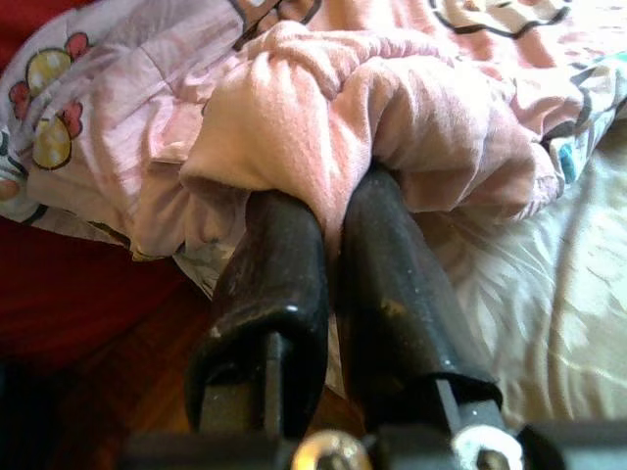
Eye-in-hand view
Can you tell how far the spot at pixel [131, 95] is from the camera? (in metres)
Approx. 0.427 metres
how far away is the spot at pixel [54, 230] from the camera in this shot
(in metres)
Approx. 0.493 metres
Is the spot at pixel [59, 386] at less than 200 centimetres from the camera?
Yes
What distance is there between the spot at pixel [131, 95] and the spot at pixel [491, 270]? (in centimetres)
Approx. 40.9 centimetres
